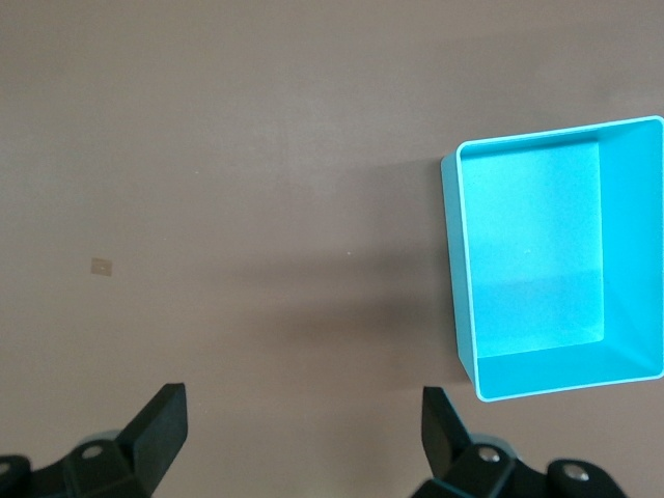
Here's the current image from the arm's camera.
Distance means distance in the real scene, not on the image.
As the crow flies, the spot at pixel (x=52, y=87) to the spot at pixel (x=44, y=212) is 16.7cm.
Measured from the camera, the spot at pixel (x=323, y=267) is 56.9cm away.
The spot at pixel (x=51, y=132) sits 53.5cm from the camera.
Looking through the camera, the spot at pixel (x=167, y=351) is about 58.2cm away.
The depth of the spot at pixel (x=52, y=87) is 52.7cm.
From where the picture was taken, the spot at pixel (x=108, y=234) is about 55.6cm away.
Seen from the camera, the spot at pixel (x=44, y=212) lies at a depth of 55.0cm.
